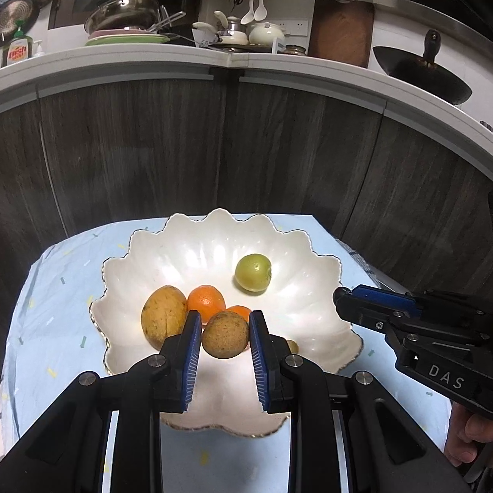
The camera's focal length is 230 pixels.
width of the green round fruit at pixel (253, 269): 45 millimetres.
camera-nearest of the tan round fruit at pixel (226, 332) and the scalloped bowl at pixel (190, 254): The tan round fruit.
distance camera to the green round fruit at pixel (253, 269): 281 millimetres.
